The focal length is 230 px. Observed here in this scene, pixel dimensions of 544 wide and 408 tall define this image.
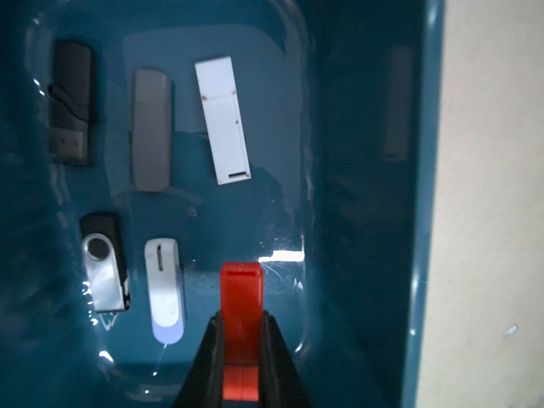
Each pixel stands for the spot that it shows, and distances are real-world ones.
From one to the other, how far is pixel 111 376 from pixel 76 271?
0.07 metres

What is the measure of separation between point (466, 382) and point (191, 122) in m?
0.25

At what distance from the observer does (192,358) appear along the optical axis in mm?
141

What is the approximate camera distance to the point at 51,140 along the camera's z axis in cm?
9.7

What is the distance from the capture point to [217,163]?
0.12m

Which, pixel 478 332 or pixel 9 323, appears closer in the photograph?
pixel 9 323

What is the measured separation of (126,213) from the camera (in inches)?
4.59

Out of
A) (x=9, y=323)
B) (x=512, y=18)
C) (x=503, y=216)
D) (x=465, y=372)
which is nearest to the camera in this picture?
(x=9, y=323)

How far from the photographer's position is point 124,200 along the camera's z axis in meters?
0.12

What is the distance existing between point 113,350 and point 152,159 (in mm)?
114

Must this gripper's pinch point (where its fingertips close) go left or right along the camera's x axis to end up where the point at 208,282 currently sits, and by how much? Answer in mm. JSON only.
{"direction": "left", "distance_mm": 26}

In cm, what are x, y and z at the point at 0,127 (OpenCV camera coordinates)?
(-12.1, -3.2, 8.7)

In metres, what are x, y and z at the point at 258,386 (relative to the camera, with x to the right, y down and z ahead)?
(-0.005, 0.059, 0.080)

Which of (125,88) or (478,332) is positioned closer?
(125,88)

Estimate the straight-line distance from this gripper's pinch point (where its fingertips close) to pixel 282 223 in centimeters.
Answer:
5.6

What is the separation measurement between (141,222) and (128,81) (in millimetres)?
68

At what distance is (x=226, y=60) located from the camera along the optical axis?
0.11 m

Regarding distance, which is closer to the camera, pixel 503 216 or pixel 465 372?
pixel 503 216

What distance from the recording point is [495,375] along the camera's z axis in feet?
0.61

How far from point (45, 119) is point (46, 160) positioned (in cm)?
1.9

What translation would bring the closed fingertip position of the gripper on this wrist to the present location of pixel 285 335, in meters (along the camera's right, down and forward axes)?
(0.019, 0.029, 0.051)

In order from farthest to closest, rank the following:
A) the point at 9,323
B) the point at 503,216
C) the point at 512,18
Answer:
the point at 503,216, the point at 512,18, the point at 9,323

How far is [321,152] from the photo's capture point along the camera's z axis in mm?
123

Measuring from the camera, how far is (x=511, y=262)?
0.17m

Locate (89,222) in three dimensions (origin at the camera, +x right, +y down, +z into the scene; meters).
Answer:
(-0.095, 0.009, 0.108)

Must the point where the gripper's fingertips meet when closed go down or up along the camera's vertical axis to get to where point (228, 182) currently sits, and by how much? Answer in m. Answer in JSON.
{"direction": "up", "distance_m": 0.059}

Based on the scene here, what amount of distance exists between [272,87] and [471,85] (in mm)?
111
